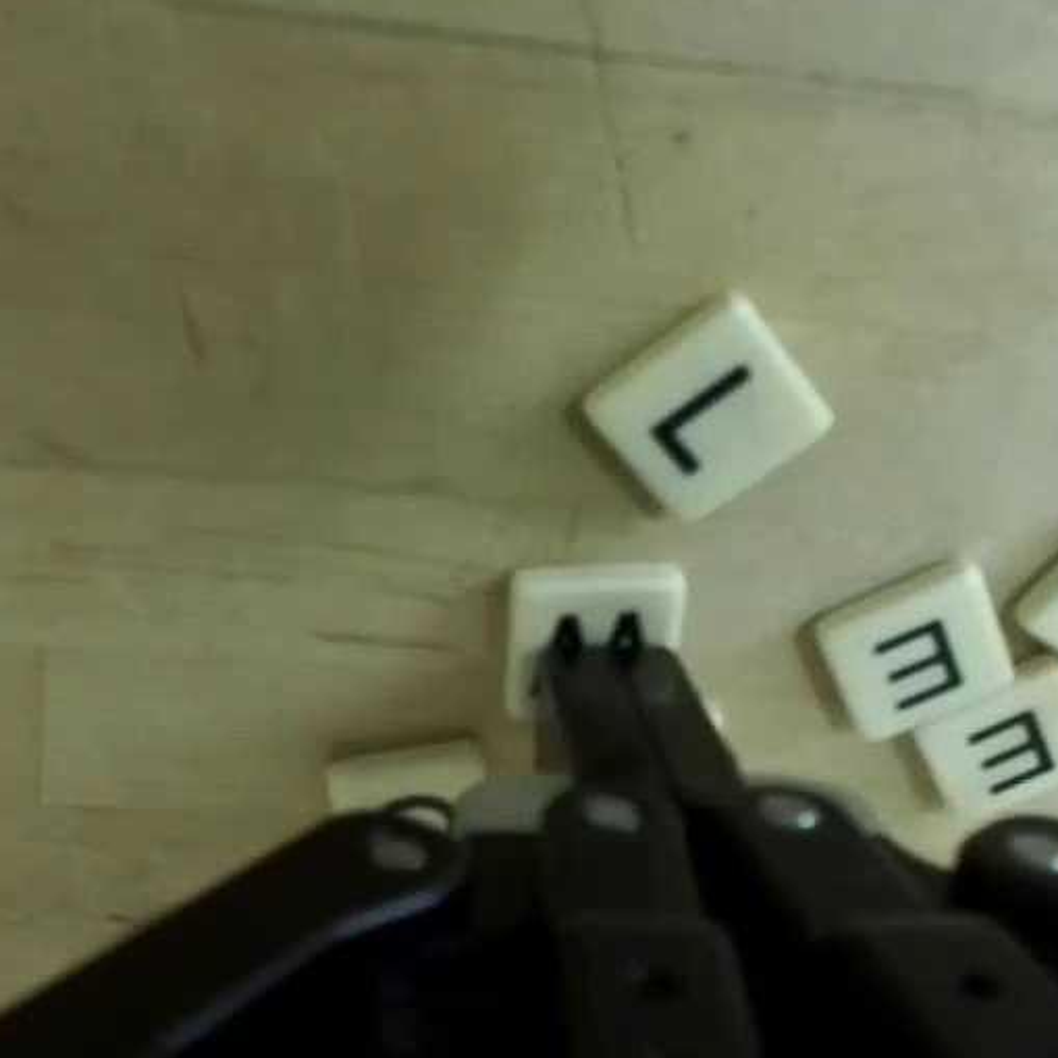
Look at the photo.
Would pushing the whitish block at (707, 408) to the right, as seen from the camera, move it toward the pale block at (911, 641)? yes
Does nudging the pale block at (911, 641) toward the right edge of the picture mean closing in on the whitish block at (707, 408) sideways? no
